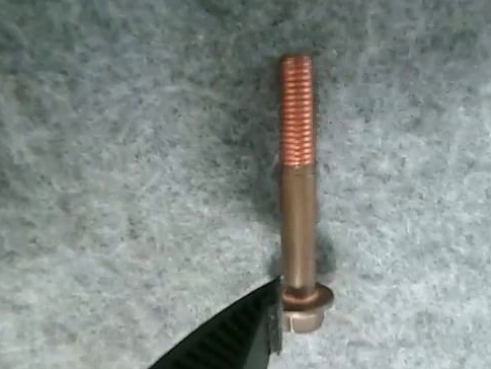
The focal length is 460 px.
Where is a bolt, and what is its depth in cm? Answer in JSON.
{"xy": [298, 187], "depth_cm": 12.0}
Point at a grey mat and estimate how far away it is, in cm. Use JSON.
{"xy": [478, 136], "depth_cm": 13.2}
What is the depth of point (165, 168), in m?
0.120
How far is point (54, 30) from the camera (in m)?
0.105
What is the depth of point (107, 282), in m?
0.128
